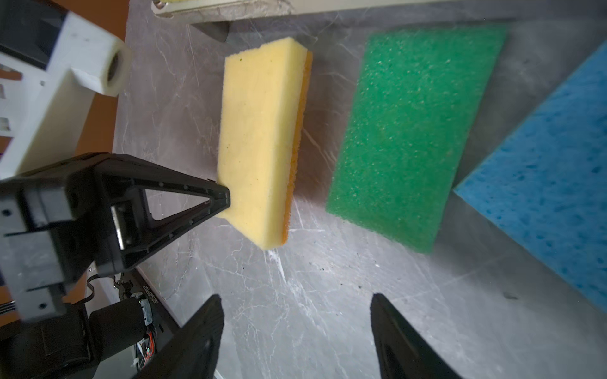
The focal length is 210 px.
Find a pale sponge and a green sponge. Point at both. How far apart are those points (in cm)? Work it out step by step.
Pale sponge: at (266, 76), depth ≈ 13.2 cm
Green sponge: at (426, 70), depth ≈ 12.0 cm
Difference across the image ≈ 9.2 cm
Depth difference = 13.2 - 12.0 = 1.2 cm
Distance = sqrt(difference across the image^2 + depth difference^2) = sqrt(9.2^2 + 1.2^2) = 9.3 cm
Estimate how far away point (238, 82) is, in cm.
15.2
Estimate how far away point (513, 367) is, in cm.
11.5
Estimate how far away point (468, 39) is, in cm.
11.0
